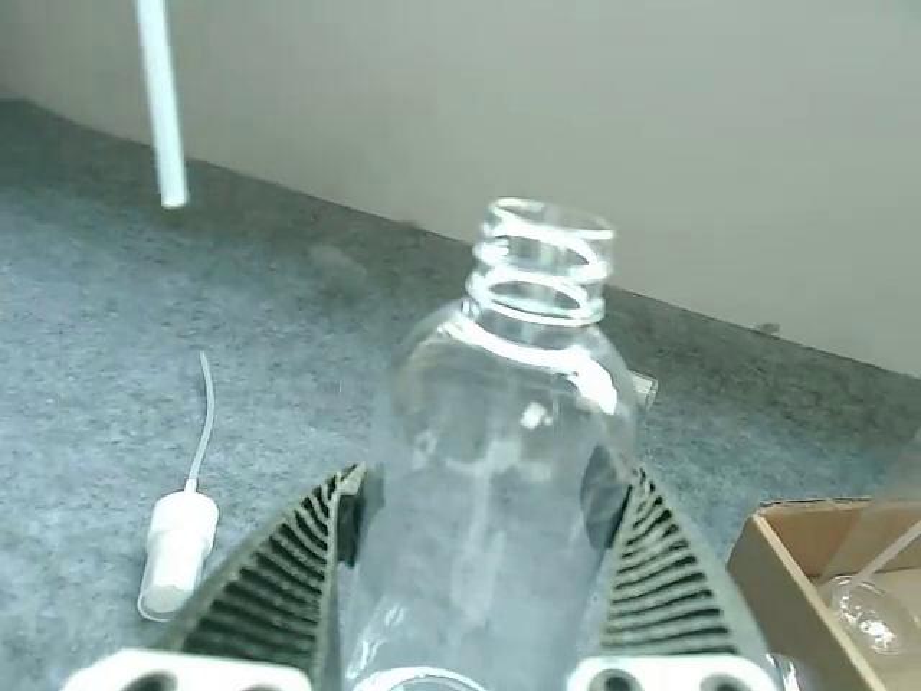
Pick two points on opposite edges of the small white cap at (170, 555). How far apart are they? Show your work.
Physical size ≈ 1.9 cm
Edges: (147, 550), (203, 562)
Apparent size = sqrt((203 - 147)^2 + (562 - 550)^2) = 57 px
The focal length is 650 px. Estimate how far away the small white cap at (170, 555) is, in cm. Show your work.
Depth = focal length * physical size / apparent size = 650 * 1.9 / 57 = 21.7 cm
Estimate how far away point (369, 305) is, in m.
0.41
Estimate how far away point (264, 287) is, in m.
0.41
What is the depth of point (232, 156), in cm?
56.0
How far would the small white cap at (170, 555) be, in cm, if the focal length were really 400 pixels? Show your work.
Depth = focal length * physical size / apparent size = 400 * 1.9 / 57 = 13.3 cm
